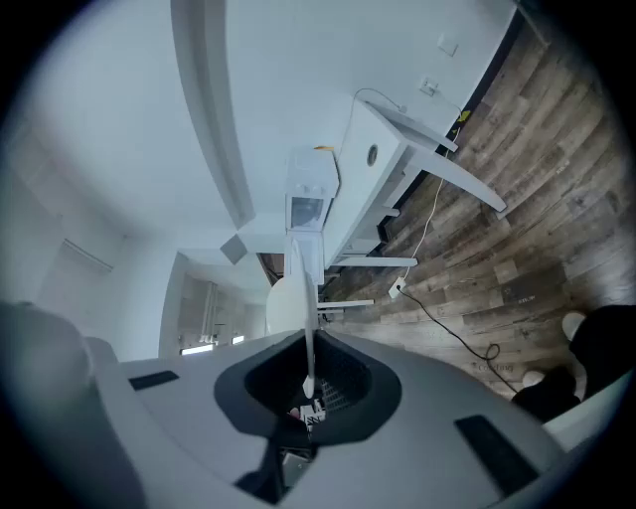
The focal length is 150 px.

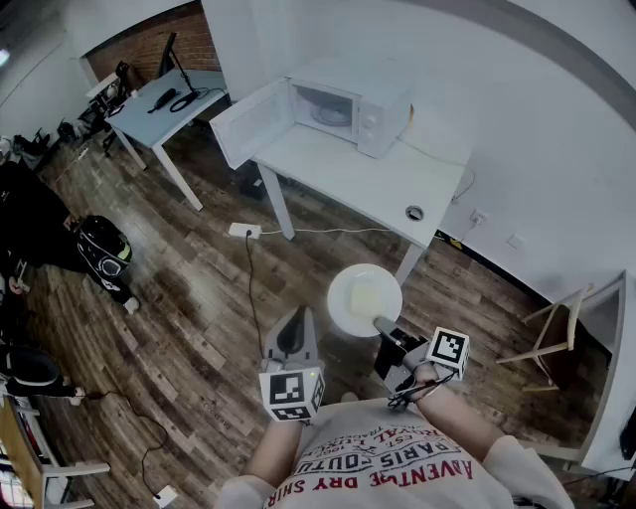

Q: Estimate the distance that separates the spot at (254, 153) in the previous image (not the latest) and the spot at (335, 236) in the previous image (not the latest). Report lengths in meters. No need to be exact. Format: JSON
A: {"value_m": 0.72}
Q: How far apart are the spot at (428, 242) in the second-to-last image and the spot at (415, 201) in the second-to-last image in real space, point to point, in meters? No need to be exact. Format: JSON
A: {"value_m": 0.36}
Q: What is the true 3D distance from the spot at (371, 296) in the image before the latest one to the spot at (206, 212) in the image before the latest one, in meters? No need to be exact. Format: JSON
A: {"value_m": 1.88}
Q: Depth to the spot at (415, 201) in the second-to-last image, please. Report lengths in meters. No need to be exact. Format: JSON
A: {"value_m": 1.07}
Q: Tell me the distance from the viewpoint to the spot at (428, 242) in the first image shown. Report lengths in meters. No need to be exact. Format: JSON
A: {"value_m": 0.96}
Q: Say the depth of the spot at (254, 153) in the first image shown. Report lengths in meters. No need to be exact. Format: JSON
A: {"value_m": 0.78}
